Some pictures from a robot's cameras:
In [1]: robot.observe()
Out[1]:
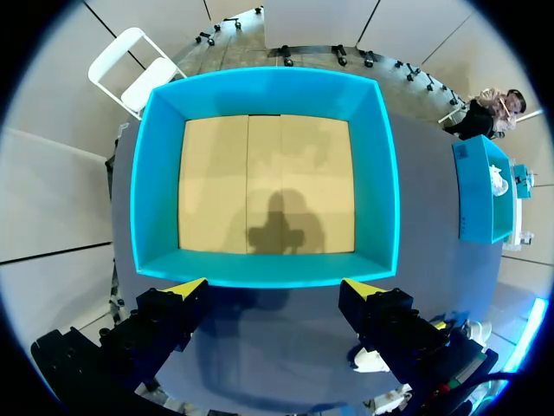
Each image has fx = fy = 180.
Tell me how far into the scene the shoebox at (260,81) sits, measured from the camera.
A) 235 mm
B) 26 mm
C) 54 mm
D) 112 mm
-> A
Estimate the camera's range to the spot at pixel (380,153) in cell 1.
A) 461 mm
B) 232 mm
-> B
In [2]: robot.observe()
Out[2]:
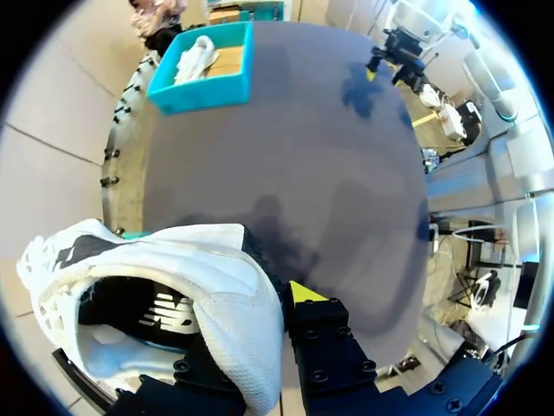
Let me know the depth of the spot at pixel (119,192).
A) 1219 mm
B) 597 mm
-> A
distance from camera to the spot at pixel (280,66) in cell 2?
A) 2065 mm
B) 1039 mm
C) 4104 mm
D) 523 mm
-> D
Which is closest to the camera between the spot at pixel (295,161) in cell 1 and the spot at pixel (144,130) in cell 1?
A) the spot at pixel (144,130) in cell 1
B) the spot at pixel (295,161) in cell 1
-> A
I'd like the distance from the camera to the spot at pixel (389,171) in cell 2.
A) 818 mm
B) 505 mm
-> B
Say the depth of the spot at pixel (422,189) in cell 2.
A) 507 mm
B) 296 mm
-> A
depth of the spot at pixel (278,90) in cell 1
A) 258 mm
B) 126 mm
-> A
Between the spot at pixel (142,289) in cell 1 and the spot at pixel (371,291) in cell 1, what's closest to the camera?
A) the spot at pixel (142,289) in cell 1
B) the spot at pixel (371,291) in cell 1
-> B
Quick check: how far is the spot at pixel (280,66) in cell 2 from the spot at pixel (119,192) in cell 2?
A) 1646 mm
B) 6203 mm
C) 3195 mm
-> A
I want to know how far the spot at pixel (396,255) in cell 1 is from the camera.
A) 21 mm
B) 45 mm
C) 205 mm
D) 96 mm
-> C
